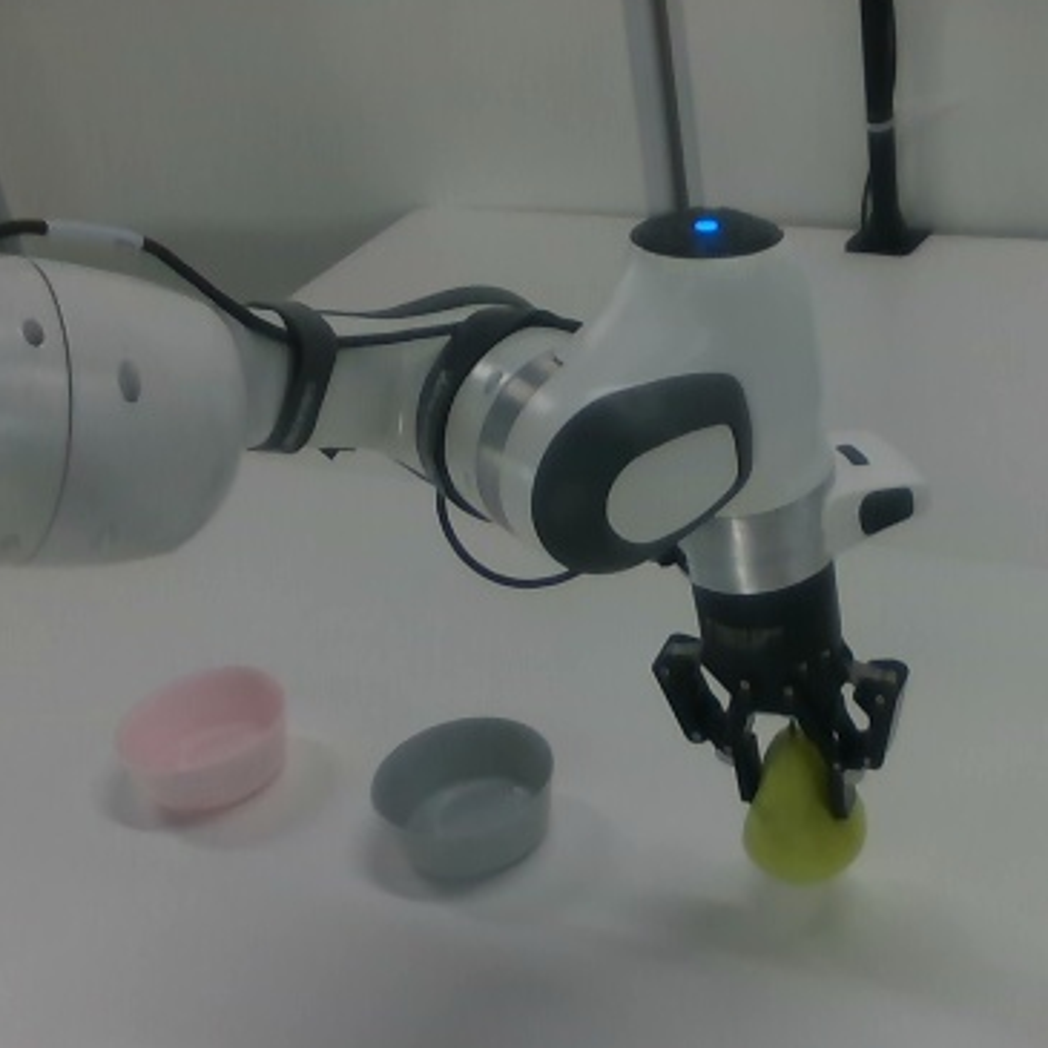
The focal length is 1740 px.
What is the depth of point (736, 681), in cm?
92.5
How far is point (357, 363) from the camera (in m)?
0.786
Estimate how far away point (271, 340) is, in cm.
74.6
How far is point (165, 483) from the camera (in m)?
0.610
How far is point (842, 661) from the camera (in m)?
0.913
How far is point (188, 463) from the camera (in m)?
0.614
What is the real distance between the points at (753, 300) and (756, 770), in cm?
32.7
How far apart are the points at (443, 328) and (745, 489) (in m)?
0.159
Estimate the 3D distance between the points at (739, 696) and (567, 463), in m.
0.238
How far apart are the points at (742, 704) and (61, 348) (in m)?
0.455
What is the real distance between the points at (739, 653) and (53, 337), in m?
0.406
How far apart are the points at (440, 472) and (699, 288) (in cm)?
14.9
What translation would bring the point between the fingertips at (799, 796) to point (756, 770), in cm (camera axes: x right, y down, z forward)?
-2.4, -1.4, 0.6
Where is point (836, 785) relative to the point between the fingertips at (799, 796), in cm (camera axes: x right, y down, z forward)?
1.7, -1.0, -3.5
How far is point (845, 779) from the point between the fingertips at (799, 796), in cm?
4.3
